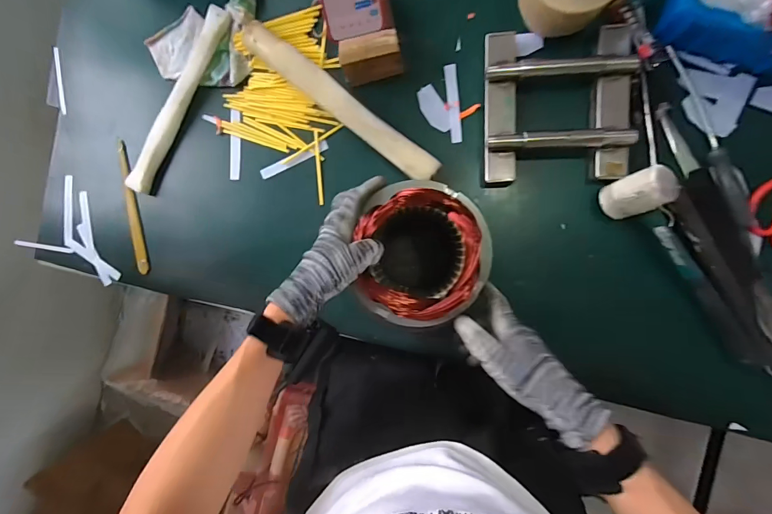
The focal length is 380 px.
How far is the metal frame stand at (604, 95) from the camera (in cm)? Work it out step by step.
Edge pixels: (605, 24), (605, 180)
Physical size ≈ 20.8 cm
Size in pixels = 180 − 24 = 156 px
Depth = focal length × physical size / size in pixels = 380 × 20.8 / 156 = 50.7 cm
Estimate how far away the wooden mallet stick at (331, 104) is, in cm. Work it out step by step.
Edge pixels: (241, 26), (433, 176)
Physical size ≈ 35.0 cm
Size in pixels = √((433 − 241)² + (176 − 26)²) = 244 px
Depth = focal length × physical size / size in pixels = 380 × 35.0 / 244 = 54.5 cm
